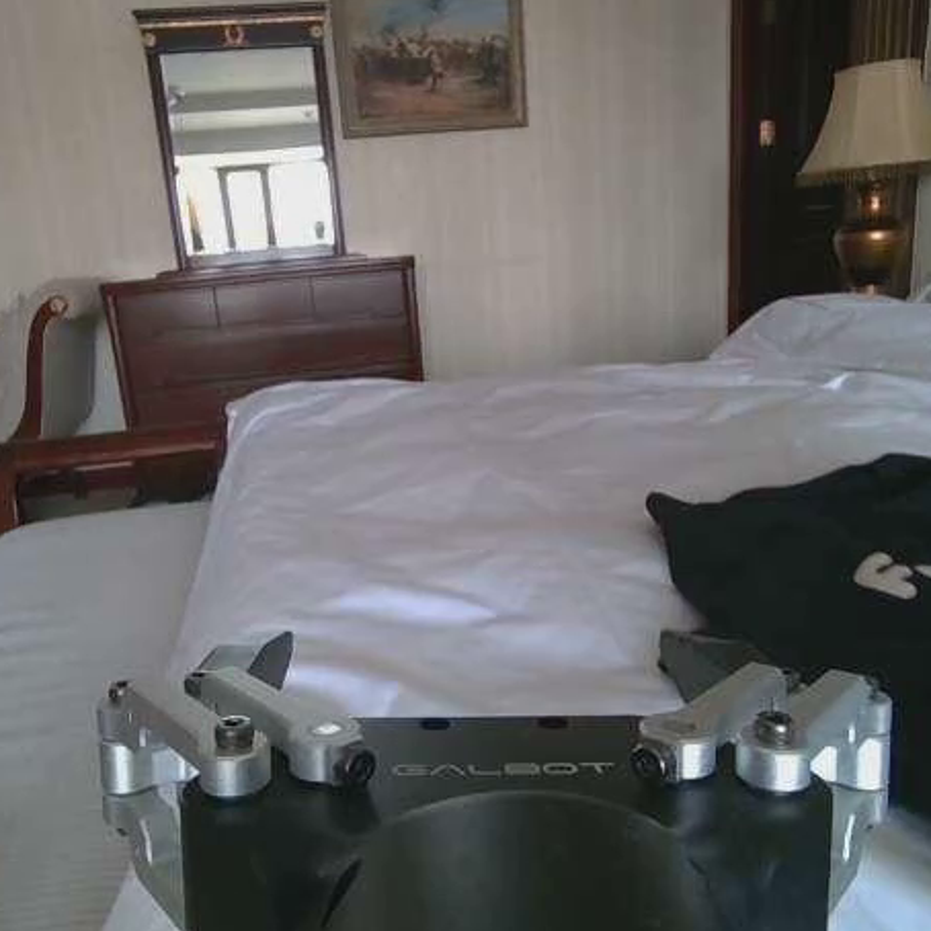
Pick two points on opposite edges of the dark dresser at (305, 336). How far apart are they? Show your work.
True span ~ 114.2 cm
Endpoints: (115, 355), (417, 325)
Span in pixels = sqrt((417 - 115)**2 + (355 - 325)**2) = 303 px
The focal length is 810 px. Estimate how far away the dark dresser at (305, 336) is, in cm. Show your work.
Distance = focal length * true span / span in pixels = 810 * 114.2 / 303 = 305.3 cm
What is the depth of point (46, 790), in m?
0.71
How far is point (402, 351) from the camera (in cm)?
318.9
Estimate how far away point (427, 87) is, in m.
3.41
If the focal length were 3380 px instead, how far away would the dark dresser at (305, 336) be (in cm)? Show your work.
Distance = focal length * true span / span in pixels = 3380 * 114.2 / 303 = 1273.9 cm
